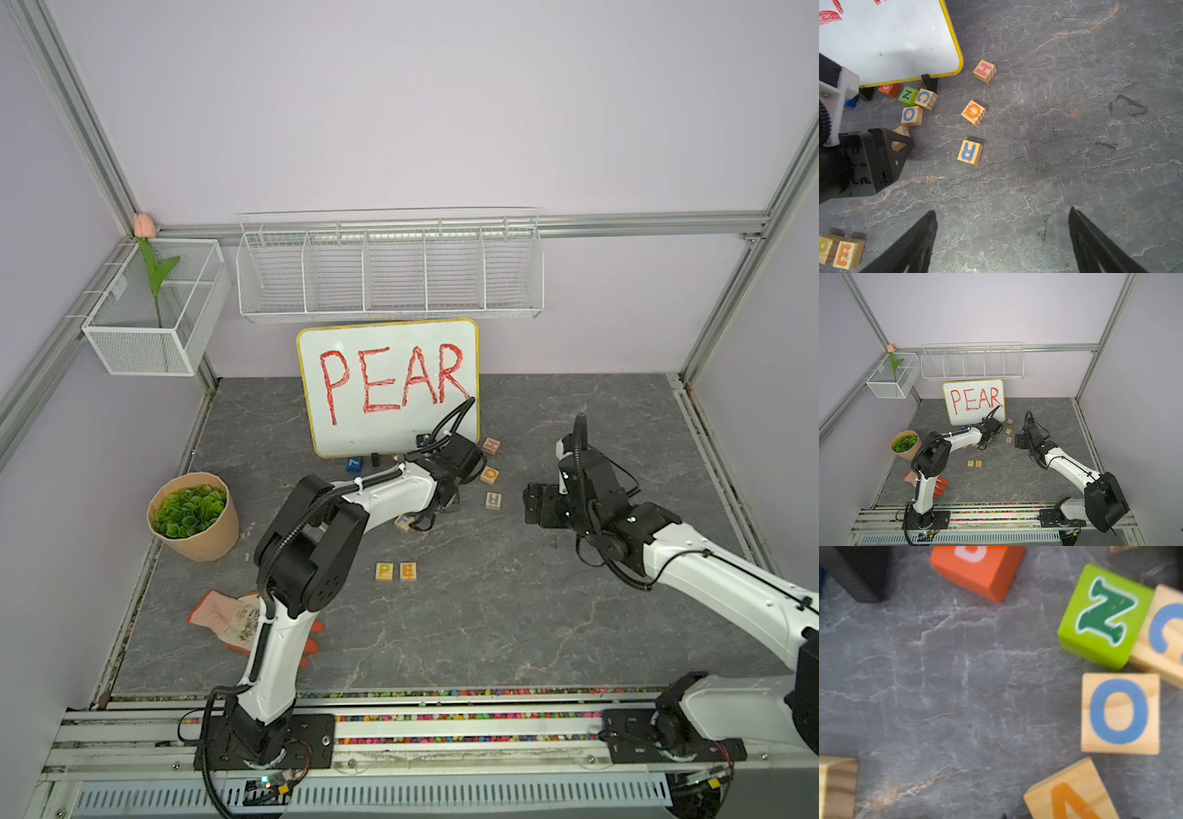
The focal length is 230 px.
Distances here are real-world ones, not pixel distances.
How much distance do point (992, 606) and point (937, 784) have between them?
0.083m

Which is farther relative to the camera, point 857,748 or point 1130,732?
point 857,748

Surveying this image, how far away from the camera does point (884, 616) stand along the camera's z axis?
0.135 metres

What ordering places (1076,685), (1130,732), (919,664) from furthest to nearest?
1. (919,664)
2. (1076,685)
3. (1130,732)

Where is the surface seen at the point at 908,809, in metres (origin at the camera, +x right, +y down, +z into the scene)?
(-0.042, 0.056, 0.117)

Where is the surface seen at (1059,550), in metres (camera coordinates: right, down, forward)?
(0.029, -0.059, 0.111)

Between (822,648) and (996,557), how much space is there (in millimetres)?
99

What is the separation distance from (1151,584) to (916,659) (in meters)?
0.116

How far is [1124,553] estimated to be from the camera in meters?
0.101

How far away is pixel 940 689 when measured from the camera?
12.0 cm

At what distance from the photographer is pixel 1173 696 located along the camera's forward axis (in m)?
0.086

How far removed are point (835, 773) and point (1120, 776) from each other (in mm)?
125

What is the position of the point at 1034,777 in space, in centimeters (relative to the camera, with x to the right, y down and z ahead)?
(1.5, 4.1, 10.1)

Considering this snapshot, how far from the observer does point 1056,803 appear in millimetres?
84

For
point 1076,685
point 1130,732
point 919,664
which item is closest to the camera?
point 1130,732

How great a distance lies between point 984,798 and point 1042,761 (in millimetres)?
32

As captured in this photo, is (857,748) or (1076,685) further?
(857,748)

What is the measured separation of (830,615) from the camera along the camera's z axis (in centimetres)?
14.4

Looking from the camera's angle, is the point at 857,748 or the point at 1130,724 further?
the point at 857,748

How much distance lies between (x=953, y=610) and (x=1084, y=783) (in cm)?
9.7

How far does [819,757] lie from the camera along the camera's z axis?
13.1 centimetres

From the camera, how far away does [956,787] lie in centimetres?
11.1

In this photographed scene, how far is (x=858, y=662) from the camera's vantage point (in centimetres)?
13.5
